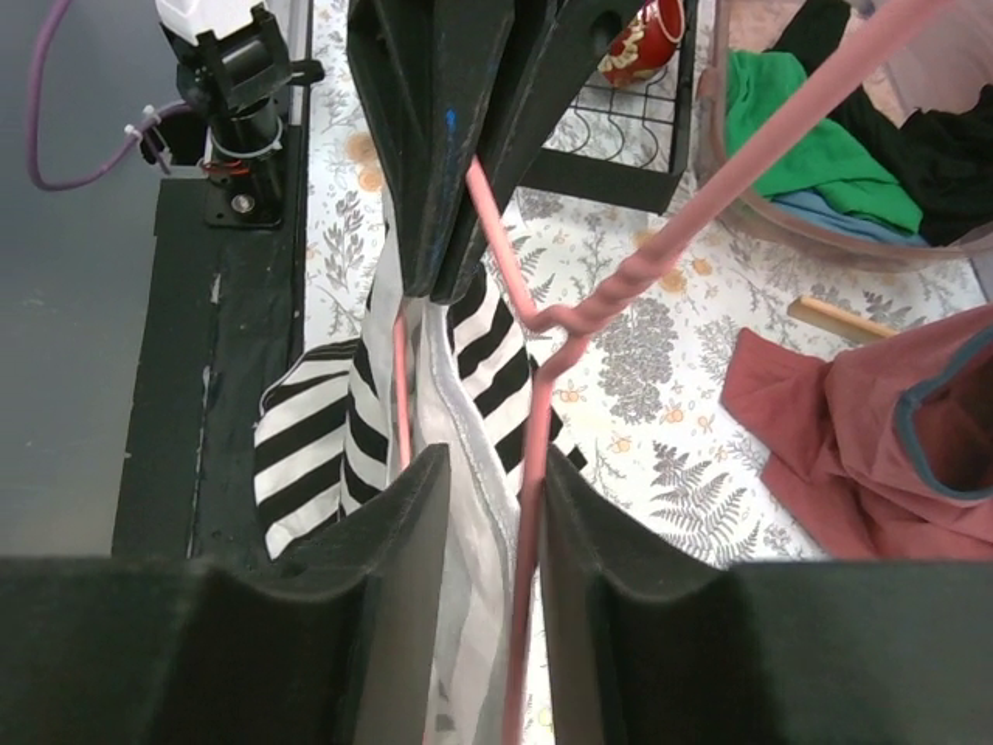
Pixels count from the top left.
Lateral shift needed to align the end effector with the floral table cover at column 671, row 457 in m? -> 0.152 right
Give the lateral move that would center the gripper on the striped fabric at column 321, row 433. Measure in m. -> 0.136 left
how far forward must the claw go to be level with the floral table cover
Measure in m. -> 0.209
